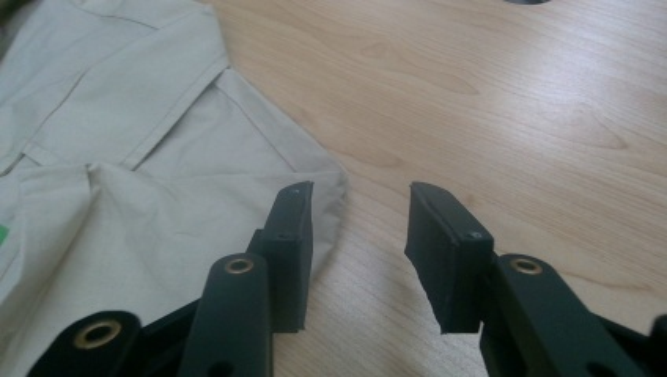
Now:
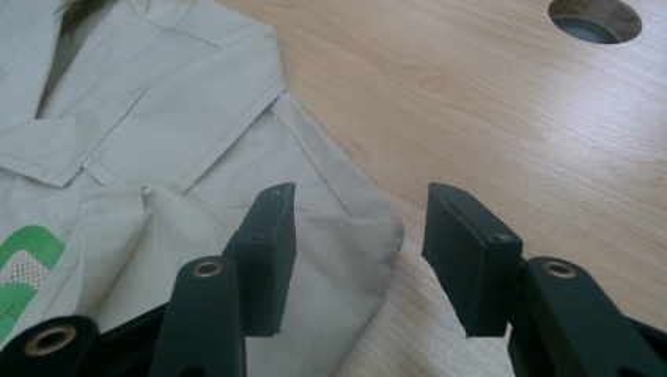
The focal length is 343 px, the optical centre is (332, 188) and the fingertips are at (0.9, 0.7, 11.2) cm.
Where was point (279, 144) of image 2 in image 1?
[226, 116]
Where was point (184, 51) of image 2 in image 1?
[122, 34]
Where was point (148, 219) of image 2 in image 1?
[95, 195]
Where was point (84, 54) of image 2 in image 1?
[18, 45]
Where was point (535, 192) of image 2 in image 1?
[471, 139]
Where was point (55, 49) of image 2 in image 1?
out of view
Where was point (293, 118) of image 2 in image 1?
[238, 91]
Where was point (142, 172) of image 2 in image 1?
[86, 152]
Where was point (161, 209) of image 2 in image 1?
[108, 185]
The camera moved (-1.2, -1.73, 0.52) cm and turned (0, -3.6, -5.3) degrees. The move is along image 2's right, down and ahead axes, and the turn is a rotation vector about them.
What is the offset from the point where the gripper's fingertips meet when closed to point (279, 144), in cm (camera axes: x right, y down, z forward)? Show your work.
Match in image 1: (226, 116)
Lens distortion: small
Without the rotation = (226, 116) rotated by (0, 3.6, 5.3) degrees = (256, 109)
Disparity in y = 109 - 144 = -35 px
Pixels from centre = 109 - 188 = -79 px
Depth = (focal length * move down - pixels from centre * move ahead) / disparity = (343 * (-1.73) - (-79) * 0.52) / (-35) = (-593.39 - (-41.08)) / (-35) = -552.31 / (-35) = 15.8 cm
Right of the camera = (x - centre x) * depth / focal length = (279 - 332) * 15.8 / 343 = -2.4 cm
Down from the camera = (y - centre y) * depth / focal length = (144 - 188) * 15.8 / 343 = -2.0 cm
Offset = (right, down, depth) - fingertips = (-2.4, -2.0, 15.8) - (0.9, 0.7, 11.2) = (-3.3, -2.7, 4.6) cm
If I closed now, would that point be between the fingertips? no
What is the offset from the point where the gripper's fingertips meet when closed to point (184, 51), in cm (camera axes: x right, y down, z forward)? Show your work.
Match in image 1: (122, 34)
Lens distortion: small
Without the rotation = (122, 34) rotated by (0, 3.6, 5.3) degrees = (165, 22)
Disparity in y = 22 - 51 = -29 px
Pixels from centre = 22 - 188 = -166 px
Depth = (focal length * move down - pixels from centre * move ahead) / disparity = (343 * (-1.73) - (-166) * 0.52) / (-29) = (-593.39 - (-86.32)) / (-29) = -507.07 / (-29) = 17.5 cm
Right of the camera = (x - centre x) * depth / focal length = (184 - 332) * 17.5 / 343 = -7.6 cm
Down from the camera = (y - centre y) * depth / focal length = (51 - 188) * 17.5 / 343 = -7.0 cm
Offset = (right, down, depth) - fingertips = (-7.6, -7.0, 17.5) - (0.9, 0.7, 11.2) = (-8.5, -7.7, 6.3) cm
If I closed now, would that point be between the fingertips? no
